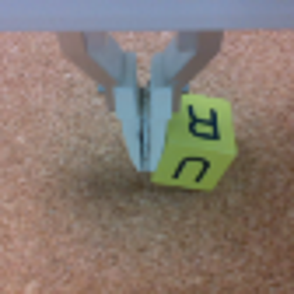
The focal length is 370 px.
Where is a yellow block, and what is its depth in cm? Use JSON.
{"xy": [190, 145], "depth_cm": 16.6}
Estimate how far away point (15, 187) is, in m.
0.218
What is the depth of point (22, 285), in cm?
18.3
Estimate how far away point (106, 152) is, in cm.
22.4
